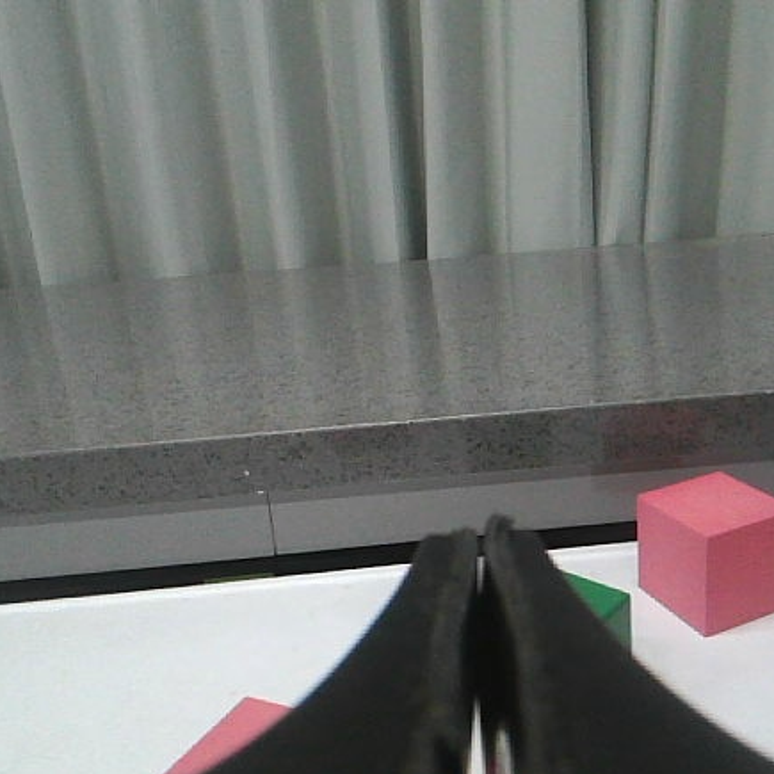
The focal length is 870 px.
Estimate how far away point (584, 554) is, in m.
0.552
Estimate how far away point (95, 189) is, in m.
1.120
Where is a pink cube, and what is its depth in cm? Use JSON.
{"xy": [716, 534], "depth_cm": 44.6}
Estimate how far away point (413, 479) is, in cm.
54.5
